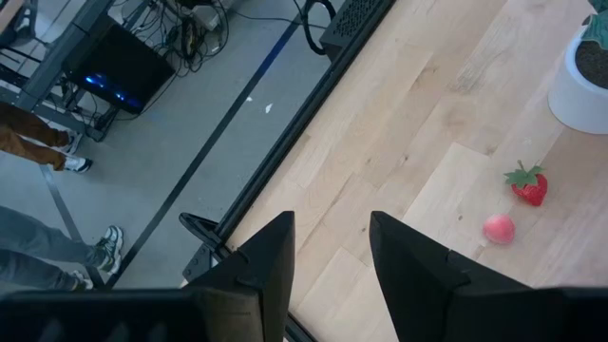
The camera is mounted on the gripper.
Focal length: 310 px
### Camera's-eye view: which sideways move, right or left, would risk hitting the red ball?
Right.

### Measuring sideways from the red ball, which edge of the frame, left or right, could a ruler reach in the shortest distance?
Right.

